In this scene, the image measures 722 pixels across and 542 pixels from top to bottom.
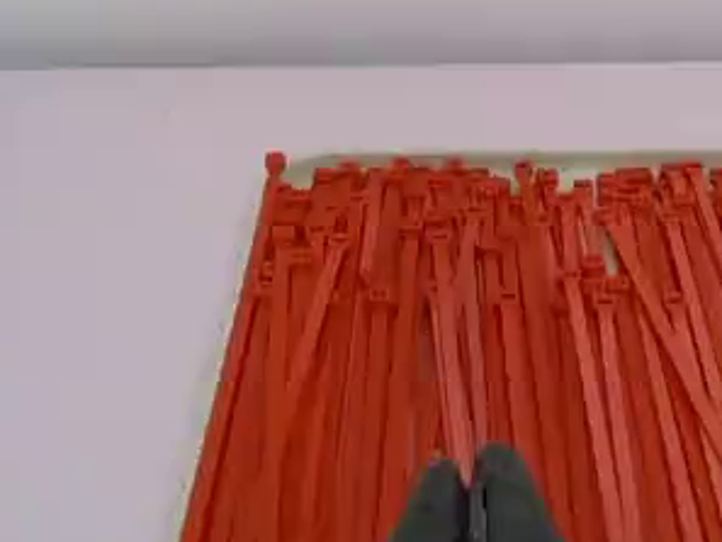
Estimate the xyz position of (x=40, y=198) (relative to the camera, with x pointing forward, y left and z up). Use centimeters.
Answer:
(45.8, 14.8, 3.5)

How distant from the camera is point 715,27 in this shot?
551 mm

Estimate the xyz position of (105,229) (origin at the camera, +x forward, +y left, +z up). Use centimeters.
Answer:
(43.7, 11.2, 1.9)

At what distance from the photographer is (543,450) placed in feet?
1.05

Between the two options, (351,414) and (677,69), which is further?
(677,69)

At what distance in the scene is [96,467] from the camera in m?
0.34

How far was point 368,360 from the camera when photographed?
358 mm

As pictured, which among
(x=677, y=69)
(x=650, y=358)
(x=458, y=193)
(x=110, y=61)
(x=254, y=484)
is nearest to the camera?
(x=254, y=484)

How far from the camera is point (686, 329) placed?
359 millimetres

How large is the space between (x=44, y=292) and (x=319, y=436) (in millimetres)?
145

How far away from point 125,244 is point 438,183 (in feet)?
0.46

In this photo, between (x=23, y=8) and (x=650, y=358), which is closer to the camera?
(x=650, y=358)

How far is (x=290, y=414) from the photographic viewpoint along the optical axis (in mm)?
335

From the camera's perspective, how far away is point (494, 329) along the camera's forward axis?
0.37m

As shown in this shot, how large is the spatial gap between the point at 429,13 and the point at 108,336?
283 mm

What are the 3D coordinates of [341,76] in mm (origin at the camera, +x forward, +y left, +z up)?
(543, 11, 112)

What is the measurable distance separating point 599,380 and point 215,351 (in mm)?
144

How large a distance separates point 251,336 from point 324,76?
22.2 cm

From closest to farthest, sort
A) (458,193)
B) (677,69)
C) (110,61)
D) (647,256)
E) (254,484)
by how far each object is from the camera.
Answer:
(254,484), (647,256), (458,193), (677,69), (110,61)

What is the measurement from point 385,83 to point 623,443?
11.09 inches

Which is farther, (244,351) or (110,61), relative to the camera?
(110,61)

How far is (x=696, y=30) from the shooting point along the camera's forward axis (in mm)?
552

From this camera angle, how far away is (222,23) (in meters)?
0.57
